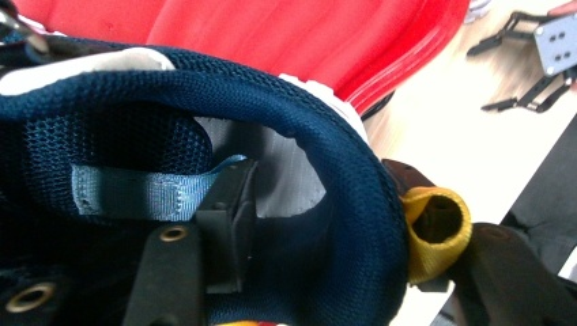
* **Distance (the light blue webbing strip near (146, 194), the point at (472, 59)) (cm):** 48.9
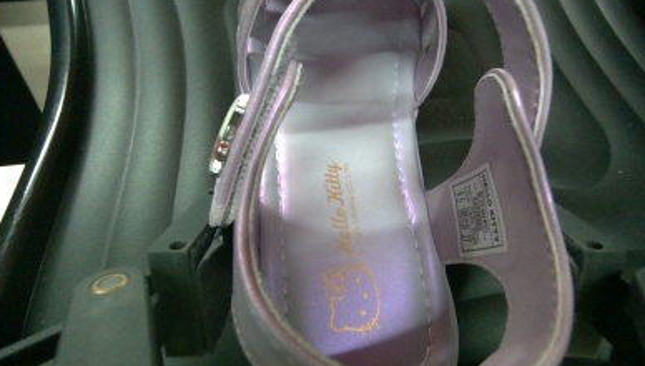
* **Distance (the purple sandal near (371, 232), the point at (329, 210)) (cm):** 1.2
